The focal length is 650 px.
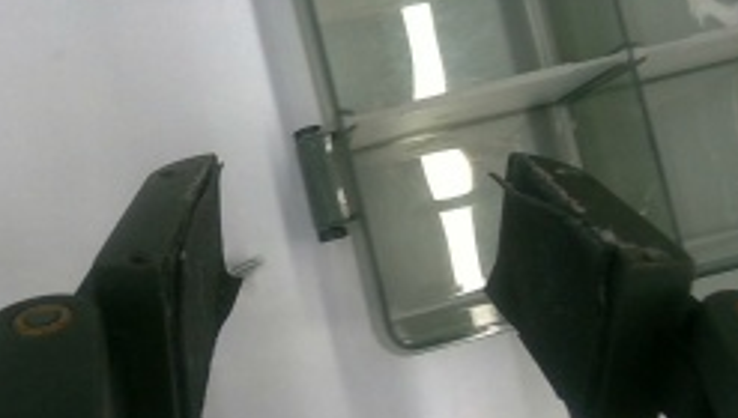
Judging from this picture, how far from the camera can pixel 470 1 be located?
0.182 m

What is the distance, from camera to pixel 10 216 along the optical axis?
0.559ft

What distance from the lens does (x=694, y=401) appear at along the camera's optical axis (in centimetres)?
7.3

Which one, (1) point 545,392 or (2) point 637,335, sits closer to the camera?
(2) point 637,335

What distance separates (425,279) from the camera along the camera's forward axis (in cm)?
17.8

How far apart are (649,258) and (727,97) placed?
13.6cm

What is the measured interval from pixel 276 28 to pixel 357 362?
94mm

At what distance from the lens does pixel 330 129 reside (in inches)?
5.54

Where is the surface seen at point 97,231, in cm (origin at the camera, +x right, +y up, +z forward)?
(-7.4, -0.6, 17.2)

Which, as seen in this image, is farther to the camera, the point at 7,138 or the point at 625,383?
the point at 7,138

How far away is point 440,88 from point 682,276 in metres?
0.115

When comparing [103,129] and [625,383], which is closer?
[625,383]

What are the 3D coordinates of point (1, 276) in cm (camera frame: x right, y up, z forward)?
(-10.1, -1.8, 16.9)

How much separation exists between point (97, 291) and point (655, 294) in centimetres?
6.4

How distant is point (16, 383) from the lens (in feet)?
0.200

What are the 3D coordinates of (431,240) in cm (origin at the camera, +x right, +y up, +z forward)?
(1.7, -0.9, 17.9)

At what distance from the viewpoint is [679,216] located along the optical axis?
18.5cm

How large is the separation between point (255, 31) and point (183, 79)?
0.93 inches

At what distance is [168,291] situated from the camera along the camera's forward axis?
2.98 inches

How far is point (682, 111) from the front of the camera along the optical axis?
0.186 m
